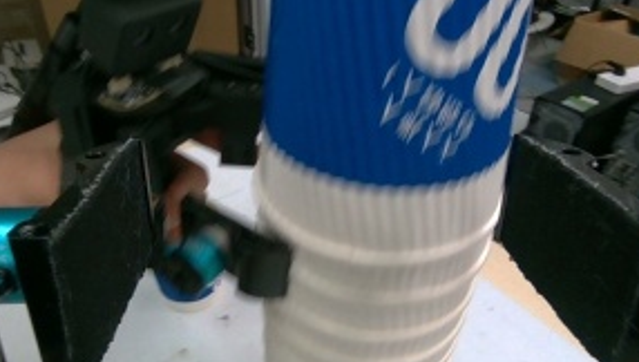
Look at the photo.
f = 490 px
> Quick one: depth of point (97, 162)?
roughly 8.9cm
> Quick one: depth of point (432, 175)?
roughly 12.0cm
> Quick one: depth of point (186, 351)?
roughly 42.3cm
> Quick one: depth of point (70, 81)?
roughly 17.9cm
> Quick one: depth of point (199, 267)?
roughly 14.1cm
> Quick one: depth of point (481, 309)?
roughly 47.9cm
